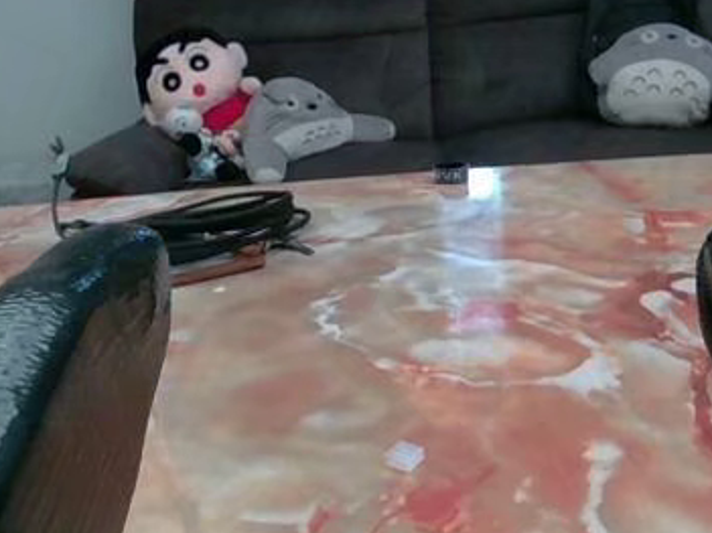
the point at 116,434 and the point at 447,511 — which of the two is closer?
the point at 116,434

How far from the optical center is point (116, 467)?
8.4 cm

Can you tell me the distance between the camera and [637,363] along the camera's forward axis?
442 millimetres

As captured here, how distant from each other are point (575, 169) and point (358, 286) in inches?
12.97

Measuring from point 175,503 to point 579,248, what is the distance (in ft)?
1.189

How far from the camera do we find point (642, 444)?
372 mm

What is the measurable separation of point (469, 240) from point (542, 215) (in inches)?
3.14

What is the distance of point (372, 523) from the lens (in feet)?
1.115

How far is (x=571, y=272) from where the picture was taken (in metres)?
0.563

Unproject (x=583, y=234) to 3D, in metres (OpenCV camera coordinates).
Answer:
(0.171, -0.025, 0.632)

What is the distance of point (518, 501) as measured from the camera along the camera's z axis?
1.128 feet

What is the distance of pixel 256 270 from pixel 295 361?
6.37 inches

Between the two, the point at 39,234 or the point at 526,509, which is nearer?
the point at 526,509

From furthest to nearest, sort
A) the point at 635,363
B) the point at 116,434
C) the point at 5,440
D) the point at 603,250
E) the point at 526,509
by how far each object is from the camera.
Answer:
1. the point at 603,250
2. the point at 635,363
3. the point at 526,509
4. the point at 116,434
5. the point at 5,440

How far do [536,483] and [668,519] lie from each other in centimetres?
5.4

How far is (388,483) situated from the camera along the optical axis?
1.193 ft

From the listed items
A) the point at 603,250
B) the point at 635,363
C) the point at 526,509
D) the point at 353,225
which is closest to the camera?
the point at 526,509

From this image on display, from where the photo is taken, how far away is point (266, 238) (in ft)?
2.139

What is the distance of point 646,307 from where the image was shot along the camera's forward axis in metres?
0.503

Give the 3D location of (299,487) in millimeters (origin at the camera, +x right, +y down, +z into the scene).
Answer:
(-27, 100, 369)

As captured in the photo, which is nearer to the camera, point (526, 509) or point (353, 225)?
point (526, 509)

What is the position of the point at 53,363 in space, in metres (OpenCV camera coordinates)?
(-0.025, 0.008, 0.066)

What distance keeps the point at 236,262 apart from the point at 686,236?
1.109ft
